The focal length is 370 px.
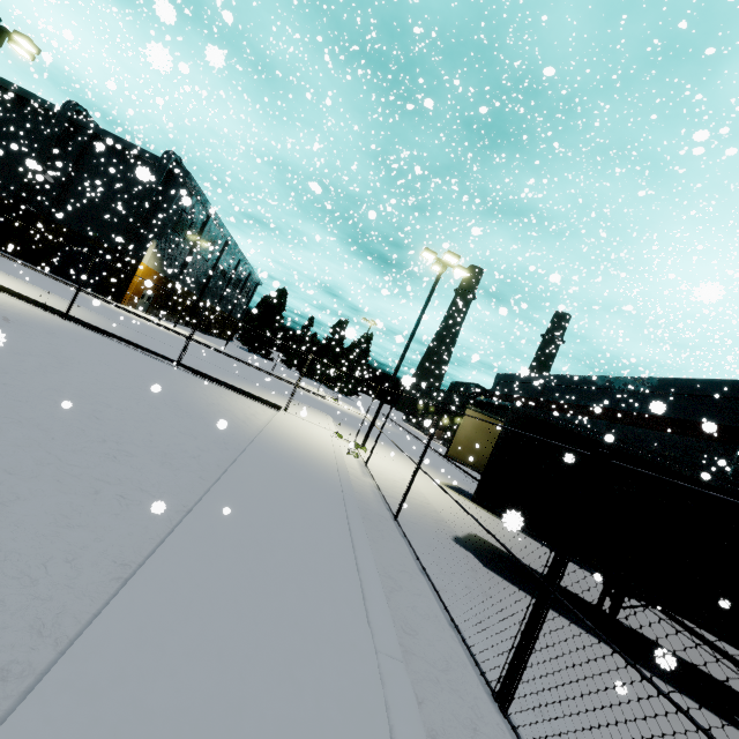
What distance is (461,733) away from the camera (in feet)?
11.6

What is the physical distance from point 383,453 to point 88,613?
57.6 ft

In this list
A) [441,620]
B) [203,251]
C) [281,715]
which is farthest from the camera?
[203,251]

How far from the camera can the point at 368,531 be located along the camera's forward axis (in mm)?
7570

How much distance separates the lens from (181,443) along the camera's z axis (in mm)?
7727

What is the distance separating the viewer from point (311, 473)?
917 centimetres

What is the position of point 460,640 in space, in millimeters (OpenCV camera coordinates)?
(1252, 3741, 5105)

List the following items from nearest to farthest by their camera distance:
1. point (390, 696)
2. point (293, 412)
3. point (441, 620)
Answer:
point (390, 696) < point (441, 620) < point (293, 412)

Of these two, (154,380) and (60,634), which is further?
(154,380)

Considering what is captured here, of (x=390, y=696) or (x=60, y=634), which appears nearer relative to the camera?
(x=60, y=634)

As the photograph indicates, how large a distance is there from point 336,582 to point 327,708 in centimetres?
187

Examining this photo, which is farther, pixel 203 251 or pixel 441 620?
pixel 203 251

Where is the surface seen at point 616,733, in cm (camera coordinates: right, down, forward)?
(321, 474, 481)

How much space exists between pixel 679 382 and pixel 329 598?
26130mm

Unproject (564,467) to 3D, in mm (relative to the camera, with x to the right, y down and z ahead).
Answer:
(4632, 2323, 8797)

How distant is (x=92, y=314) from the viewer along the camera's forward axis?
20656 millimetres

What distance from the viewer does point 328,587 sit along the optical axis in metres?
4.66

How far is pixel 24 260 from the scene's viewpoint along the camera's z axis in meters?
37.4

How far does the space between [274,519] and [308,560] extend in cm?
108

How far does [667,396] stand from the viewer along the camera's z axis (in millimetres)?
22781

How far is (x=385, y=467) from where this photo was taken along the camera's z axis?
1554 centimetres

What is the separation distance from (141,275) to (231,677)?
153ft

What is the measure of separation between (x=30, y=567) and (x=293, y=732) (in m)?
2.62
